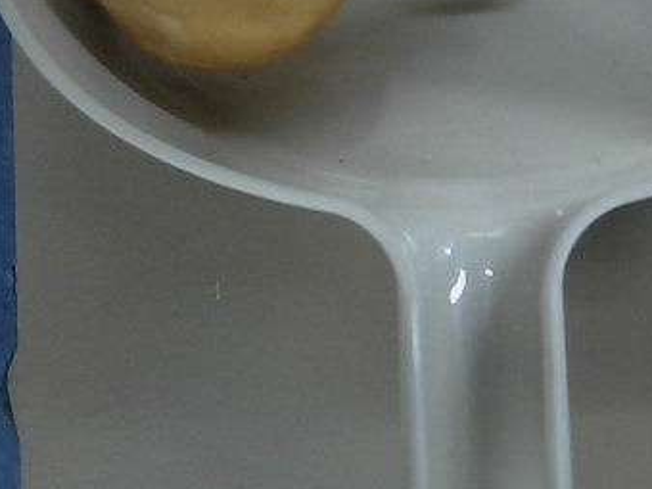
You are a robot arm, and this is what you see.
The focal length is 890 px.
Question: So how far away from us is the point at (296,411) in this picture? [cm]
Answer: roughly 23.9 cm

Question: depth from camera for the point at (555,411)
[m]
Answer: roughly 0.145 m

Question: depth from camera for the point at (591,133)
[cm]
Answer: roughly 20.0 cm

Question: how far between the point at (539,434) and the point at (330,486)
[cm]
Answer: roughly 10.1 cm

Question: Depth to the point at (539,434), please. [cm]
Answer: roughly 14.8 cm

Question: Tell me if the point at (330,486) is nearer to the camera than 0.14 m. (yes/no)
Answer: no

